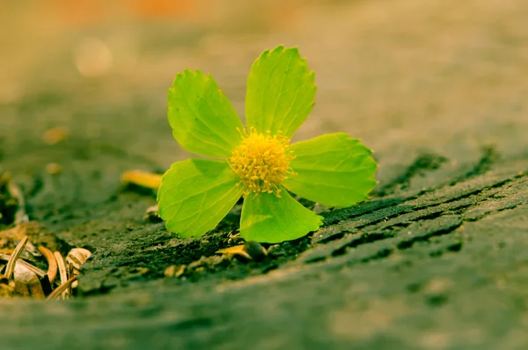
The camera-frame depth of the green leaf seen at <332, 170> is 136 millimetres.
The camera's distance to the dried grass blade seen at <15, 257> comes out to 135 millimetres.
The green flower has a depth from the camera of 134 millimetres.
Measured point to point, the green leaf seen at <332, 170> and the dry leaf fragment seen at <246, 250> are 22 millimetres apart.
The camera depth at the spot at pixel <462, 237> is 120 millimetres.
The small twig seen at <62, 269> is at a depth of 134 millimetres.
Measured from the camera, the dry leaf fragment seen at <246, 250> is 124 millimetres away.
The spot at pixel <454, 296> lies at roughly 106 millimetres from the camera.
